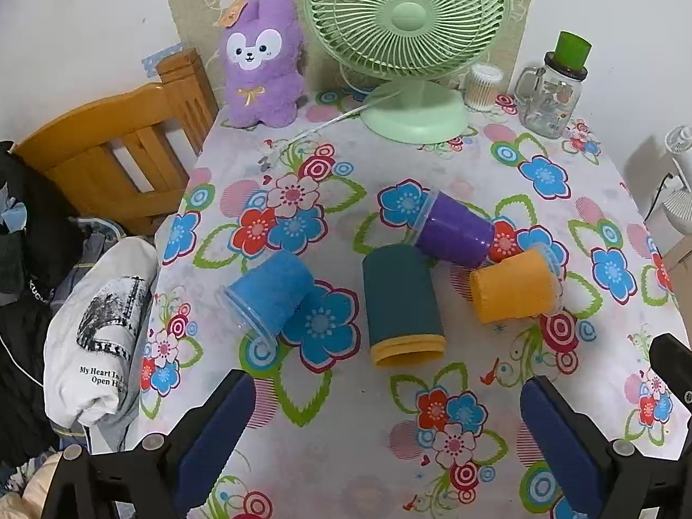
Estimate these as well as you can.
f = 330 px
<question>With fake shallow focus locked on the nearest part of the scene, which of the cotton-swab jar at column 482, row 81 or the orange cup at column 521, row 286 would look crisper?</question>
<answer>The orange cup</answer>
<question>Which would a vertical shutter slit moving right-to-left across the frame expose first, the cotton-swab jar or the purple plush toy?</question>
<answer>The cotton-swab jar</answer>
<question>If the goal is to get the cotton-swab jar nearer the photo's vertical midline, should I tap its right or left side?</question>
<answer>Right</answer>
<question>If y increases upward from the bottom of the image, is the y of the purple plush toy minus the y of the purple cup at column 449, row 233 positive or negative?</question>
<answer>Positive</answer>
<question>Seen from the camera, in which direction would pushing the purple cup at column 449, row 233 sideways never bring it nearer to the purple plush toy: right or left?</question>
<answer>Right</answer>
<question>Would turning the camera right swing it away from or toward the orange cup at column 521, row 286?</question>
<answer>Toward</answer>
